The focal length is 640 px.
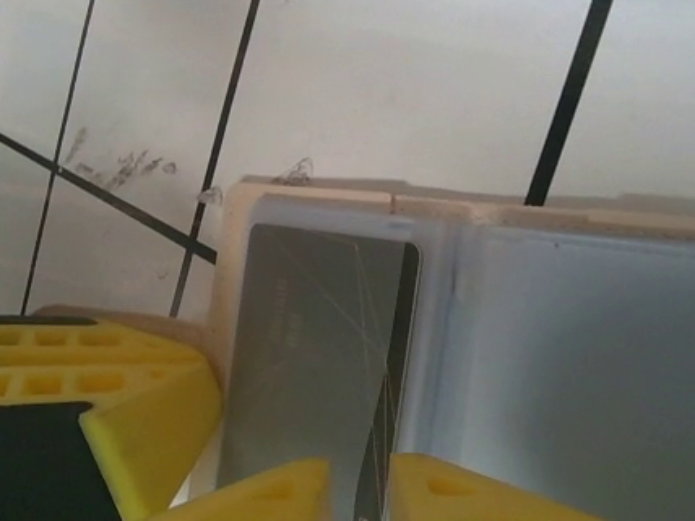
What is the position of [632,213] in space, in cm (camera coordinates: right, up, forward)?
(4.9, 0.8, 10.9)

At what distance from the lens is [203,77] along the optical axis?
0.630 ft

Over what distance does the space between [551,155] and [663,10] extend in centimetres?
3.0

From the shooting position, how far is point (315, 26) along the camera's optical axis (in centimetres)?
16.2

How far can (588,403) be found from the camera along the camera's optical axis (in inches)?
4.10

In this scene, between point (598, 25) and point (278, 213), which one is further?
point (278, 213)

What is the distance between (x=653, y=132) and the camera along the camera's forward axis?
0.352 feet

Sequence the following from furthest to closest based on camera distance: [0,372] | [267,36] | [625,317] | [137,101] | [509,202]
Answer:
[137,101] → [267,36] → [0,372] → [509,202] → [625,317]

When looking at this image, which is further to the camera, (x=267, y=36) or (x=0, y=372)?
(x=267, y=36)

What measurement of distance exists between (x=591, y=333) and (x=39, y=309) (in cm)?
22.1

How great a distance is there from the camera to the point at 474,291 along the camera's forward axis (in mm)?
120

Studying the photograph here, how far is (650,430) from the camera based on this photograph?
3.85 inches

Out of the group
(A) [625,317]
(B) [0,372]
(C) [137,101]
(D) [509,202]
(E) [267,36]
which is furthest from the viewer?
(C) [137,101]

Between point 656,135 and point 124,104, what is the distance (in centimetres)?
17.7

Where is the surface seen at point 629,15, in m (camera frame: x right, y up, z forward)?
(0.049, 0.043, 0.111)

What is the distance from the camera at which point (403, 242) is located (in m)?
0.13

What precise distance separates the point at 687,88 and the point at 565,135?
21 millimetres

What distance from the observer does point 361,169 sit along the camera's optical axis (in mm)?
149

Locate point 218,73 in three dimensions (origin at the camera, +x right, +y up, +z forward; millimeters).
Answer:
(-38, 55, 187)

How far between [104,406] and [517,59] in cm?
11.1

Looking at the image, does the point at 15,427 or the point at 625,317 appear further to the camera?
the point at 15,427

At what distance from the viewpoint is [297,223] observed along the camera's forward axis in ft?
0.51

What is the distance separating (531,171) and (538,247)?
1.7 cm
